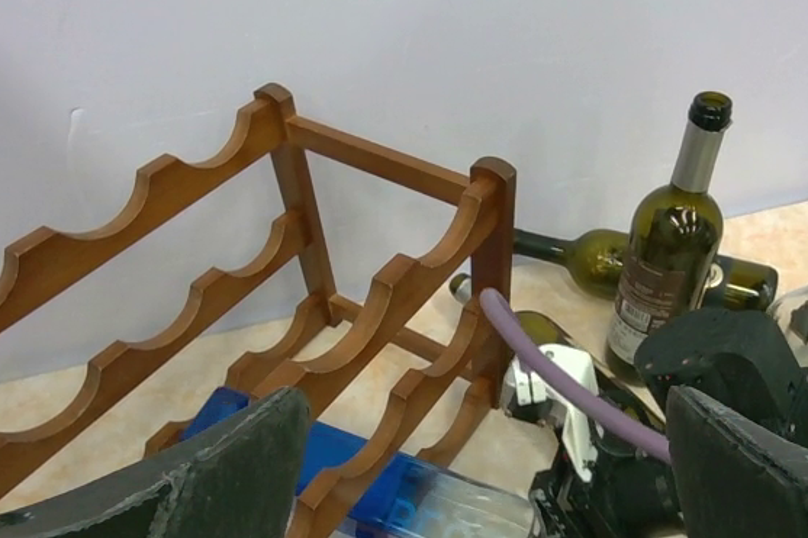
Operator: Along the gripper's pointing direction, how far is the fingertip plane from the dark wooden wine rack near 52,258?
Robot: Close to 198 millimeters.
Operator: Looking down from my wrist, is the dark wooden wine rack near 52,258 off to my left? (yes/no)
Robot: Yes.
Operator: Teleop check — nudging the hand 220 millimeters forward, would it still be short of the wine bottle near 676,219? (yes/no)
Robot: Yes.
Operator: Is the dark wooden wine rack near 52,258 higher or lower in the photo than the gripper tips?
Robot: The dark wooden wine rack near 52,258 is higher in the photo.
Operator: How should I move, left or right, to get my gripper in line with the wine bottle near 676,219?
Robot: Right, no doubt.
